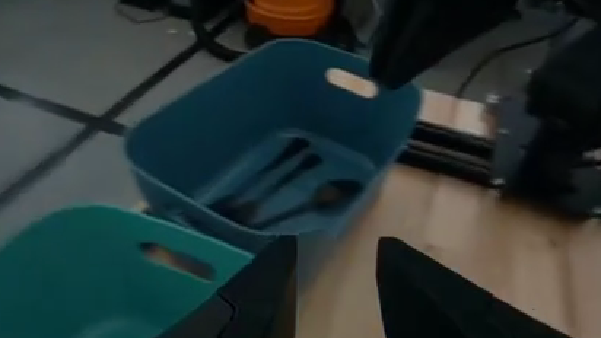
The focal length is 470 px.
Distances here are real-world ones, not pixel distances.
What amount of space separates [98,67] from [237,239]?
2265 millimetres

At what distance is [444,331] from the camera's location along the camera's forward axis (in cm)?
6.9

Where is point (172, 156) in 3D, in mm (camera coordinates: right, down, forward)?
(-121, -11, 448)

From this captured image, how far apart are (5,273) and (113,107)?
1.914 m

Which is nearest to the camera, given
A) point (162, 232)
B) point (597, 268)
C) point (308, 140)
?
point (162, 232)

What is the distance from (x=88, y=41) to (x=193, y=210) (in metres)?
2.494

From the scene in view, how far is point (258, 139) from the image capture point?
564mm

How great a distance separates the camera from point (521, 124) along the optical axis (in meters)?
0.610

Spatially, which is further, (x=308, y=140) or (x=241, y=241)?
(x=308, y=140)

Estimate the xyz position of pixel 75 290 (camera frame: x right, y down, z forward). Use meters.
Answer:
(-0.167, 0.091, 0.347)

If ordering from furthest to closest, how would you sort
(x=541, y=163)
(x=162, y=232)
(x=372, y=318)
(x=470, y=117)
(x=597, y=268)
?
(x=470, y=117), (x=541, y=163), (x=597, y=268), (x=372, y=318), (x=162, y=232)

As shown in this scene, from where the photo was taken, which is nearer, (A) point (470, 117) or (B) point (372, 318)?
(B) point (372, 318)

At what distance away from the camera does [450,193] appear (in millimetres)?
539

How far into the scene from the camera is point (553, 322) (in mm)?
419

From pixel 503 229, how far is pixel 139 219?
0.377 metres

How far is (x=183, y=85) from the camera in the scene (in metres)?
2.243

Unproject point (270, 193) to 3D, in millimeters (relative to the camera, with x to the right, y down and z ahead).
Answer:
(-33, 26, 512)

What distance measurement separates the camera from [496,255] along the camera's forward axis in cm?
47.4

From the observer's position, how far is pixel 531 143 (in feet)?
1.720

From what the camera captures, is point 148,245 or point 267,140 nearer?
point 148,245

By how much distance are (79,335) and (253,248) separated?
0.162 meters

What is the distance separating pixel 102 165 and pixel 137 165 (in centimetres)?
151.8

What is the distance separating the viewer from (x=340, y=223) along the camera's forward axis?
1.265 ft
